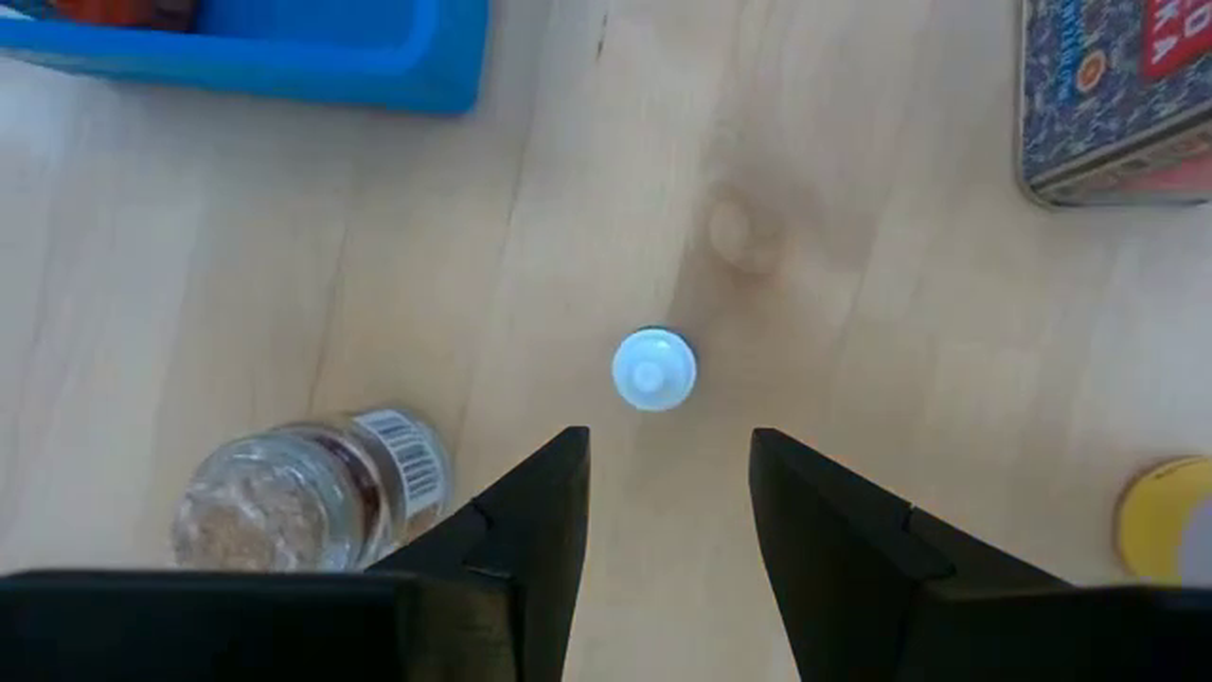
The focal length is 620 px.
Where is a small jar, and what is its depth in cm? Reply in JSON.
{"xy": [311, 497], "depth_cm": 12.2}
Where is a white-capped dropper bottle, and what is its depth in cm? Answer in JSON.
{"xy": [652, 370], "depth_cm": 12.9}
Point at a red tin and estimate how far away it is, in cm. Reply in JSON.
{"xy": [1118, 95], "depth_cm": 11.3}
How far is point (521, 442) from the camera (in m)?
0.167
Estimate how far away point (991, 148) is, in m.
0.151
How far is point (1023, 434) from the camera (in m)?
0.151
